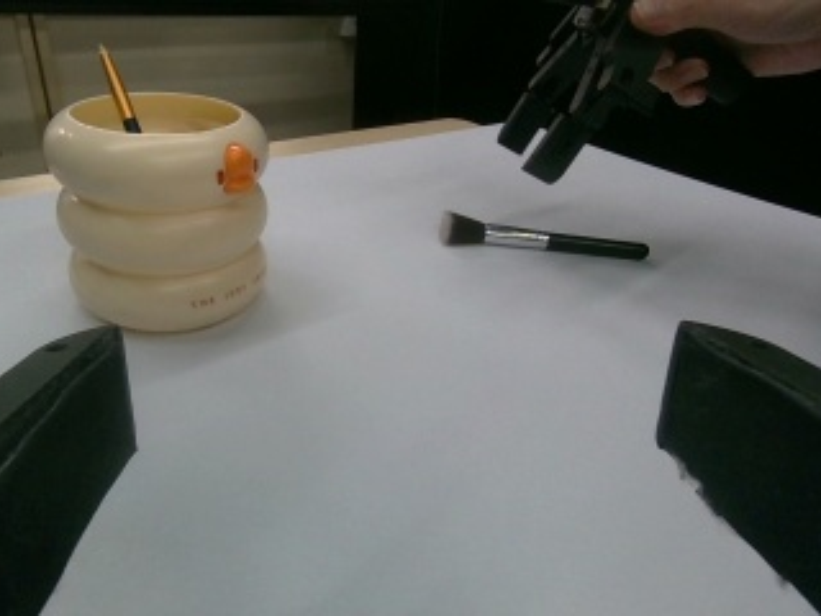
camera to the cream ringed holder distance pls
Answer in cm. Just the number.
24.7
Of the black-handled makeup brush at (545, 239) and the thin brush at (114, 85), which sits deeper in the scene?
black-handled makeup brush
Please work out how wide the cream ringed holder is. Answer in cm. Just the number.
9.6
Estimate the real-world distance between the thin brush at (114, 85) and the black-handled makeup brush at (545, 239). Answer in cm. Just the number.
29.0
